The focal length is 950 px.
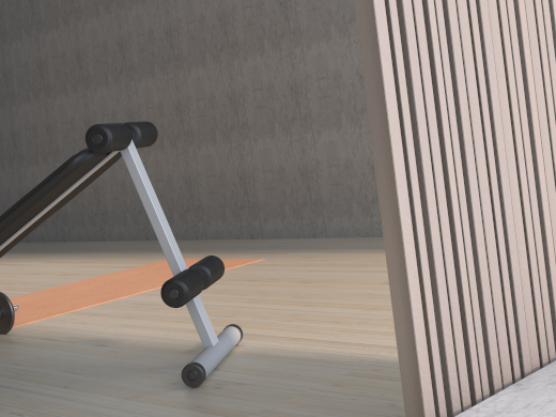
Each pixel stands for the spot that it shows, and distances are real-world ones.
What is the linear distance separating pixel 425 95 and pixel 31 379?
1956mm

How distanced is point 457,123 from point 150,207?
1.51 meters

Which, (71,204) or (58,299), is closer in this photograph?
(58,299)

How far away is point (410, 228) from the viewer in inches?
50.8

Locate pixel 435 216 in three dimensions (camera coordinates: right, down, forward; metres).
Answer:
(0.22, 0.01, 1.34)

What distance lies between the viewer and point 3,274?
5.66 meters

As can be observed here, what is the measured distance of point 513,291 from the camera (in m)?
1.50

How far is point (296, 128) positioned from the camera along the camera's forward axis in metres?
5.58

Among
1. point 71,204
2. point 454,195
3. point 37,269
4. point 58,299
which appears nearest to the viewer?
point 454,195

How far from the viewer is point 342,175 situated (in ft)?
17.8

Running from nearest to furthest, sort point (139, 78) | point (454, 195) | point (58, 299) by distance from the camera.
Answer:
point (454, 195) < point (58, 299) < point (139, 78)

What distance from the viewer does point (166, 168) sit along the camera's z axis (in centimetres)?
638

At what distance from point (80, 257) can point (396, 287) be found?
4.97m

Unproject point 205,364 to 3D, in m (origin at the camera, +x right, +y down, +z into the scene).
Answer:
(-0.20, 0.43, 2.64)

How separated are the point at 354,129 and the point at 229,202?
1.10 metres

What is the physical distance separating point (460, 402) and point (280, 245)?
162 inches

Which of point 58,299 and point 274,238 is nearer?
point 58,299

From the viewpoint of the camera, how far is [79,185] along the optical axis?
9.56 ft

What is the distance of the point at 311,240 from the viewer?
5.55 meters

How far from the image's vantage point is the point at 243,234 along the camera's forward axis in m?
5.99

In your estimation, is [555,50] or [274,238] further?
[274,238]

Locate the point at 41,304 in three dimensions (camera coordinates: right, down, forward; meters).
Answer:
(-1.09, 0.44, 4.33)

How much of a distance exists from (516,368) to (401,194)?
384 millimetres
